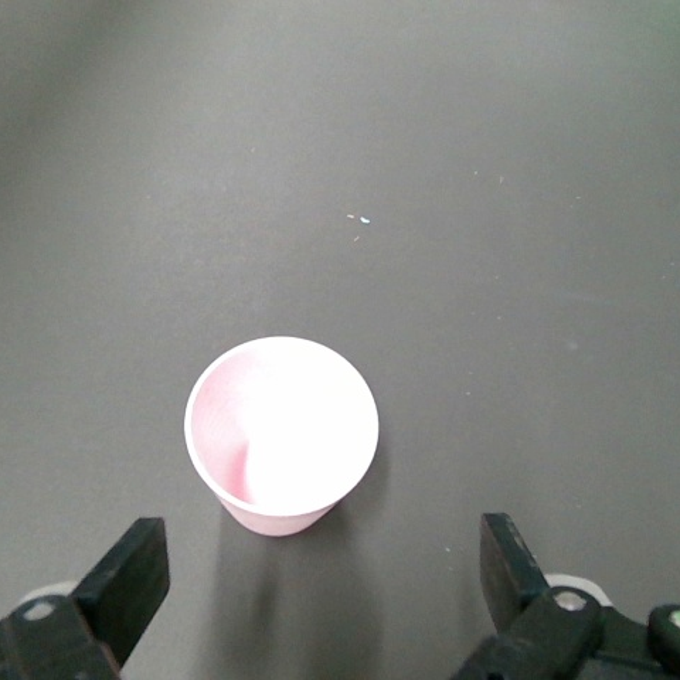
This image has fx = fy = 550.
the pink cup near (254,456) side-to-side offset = 45 millimetres left
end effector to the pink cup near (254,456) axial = 119 millimetres
